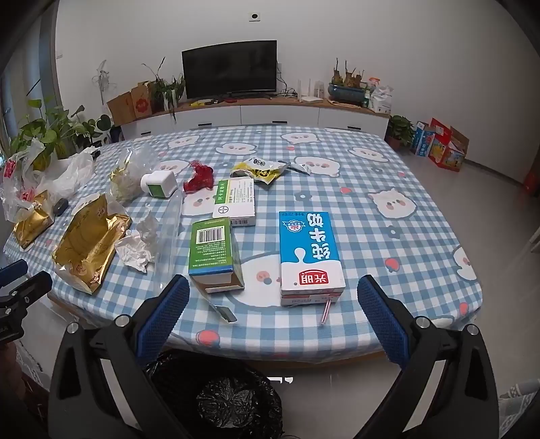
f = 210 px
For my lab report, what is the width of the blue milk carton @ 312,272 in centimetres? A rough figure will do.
about 6 centimeters
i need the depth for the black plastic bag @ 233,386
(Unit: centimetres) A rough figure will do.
about 46 centimeters
